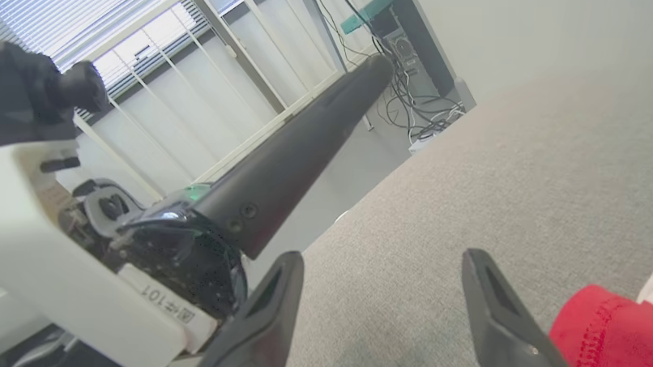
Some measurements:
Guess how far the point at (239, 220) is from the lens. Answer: around 11.5 cm
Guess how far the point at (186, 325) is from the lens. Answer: around 11.2 cm
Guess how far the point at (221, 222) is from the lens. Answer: around 11.5 cm
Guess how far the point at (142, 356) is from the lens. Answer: around 10.8 cm
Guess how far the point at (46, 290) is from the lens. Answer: around 10.4 cm
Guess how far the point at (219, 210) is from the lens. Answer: around 11.4 cm
